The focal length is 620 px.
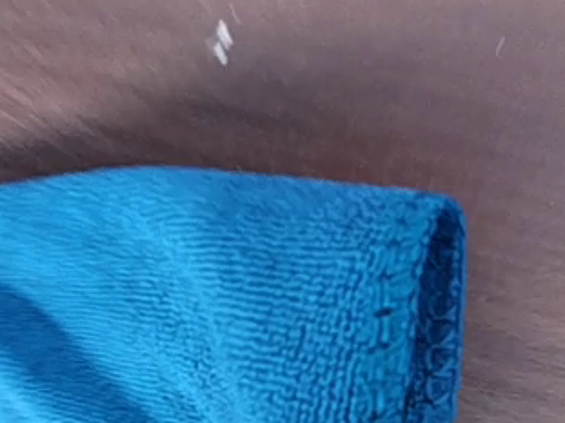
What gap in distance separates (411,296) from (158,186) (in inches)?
2.19

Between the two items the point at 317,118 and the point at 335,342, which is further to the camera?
the point at 317,118

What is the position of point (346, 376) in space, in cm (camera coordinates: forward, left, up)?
(9.0, -0.9, -2.5)

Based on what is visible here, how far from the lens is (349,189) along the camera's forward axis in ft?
0.356

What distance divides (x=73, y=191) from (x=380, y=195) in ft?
0.235

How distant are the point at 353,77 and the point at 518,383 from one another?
0.085 m

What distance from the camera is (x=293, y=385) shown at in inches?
3.63

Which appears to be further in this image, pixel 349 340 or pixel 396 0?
pixel 396 0

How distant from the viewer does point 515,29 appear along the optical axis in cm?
13.7

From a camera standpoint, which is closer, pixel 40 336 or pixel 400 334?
pixel 400 334

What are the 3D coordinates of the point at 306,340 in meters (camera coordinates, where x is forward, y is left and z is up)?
(0.094, -0.004, -0.020)

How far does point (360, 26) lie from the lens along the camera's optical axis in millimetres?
141

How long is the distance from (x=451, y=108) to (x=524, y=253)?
0.127 ft

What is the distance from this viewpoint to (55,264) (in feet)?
0.458

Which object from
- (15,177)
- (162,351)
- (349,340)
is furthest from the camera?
(15,177)

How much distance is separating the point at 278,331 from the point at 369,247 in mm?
20

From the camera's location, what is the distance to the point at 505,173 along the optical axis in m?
0.138

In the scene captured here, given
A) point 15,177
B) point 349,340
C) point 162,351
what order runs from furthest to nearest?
point 15,177, point 162,351, point 349,340

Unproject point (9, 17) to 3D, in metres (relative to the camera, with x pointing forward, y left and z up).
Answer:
(0.152, 0.075, 0.053)

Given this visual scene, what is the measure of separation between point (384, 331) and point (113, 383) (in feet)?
0.249

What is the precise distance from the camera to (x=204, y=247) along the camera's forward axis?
4.28 inches

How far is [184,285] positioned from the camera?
0.386ft

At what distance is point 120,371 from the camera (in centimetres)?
13.8
